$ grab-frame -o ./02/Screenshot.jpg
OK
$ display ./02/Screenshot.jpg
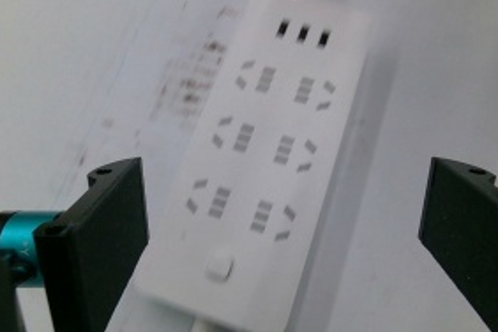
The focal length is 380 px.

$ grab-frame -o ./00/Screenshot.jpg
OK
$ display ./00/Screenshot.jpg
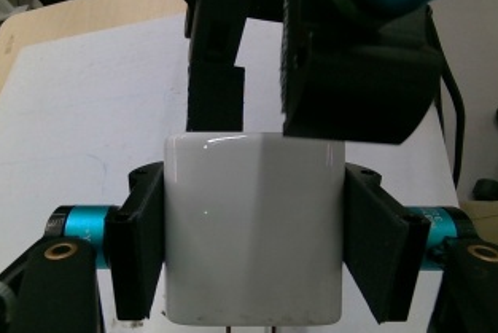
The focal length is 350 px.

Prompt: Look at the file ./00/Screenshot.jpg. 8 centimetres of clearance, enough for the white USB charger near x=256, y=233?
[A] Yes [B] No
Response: [A]

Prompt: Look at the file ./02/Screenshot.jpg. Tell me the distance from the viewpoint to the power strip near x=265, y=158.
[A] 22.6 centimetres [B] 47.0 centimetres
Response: [A]

